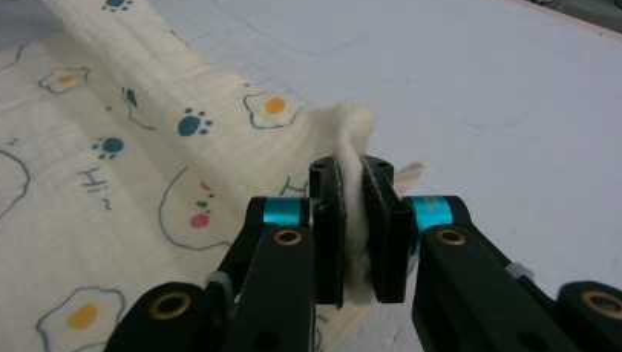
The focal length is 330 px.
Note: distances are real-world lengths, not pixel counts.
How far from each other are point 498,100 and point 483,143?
1.90 inches

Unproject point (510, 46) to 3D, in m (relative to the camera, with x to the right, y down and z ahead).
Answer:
(0.164, -0.106, 0.268)

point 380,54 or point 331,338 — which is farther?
point 380,54

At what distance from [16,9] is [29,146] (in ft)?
0.593

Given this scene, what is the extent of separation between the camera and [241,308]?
0.052 m

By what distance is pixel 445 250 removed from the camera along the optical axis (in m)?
0.065

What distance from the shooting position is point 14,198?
161 millimetres

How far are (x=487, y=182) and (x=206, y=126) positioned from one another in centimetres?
14.6

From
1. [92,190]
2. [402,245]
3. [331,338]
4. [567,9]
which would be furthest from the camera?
[567,9]

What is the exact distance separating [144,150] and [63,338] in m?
0.095

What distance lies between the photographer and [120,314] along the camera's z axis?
12.9 cm

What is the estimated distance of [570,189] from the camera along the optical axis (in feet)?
0.578

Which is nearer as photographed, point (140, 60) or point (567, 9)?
point (140, 60)

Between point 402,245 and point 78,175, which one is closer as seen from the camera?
point 402,245

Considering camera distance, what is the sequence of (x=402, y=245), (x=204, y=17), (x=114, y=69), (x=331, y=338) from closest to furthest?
(x=402, y=245)
(x=331, y=338)
(x=114, y=69)
(x=204, y=17)

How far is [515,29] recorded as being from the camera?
0.288m

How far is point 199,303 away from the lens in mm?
55

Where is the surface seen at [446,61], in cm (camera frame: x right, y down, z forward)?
(10.3, -8.7, 25.1)

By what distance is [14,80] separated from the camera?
8.58 inches

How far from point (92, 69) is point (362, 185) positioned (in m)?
0.226

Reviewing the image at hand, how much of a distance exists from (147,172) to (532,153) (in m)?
0.215

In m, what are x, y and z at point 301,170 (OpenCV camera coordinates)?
(-0.004, -0.002, 0.125)

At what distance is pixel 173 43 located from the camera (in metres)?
0.187
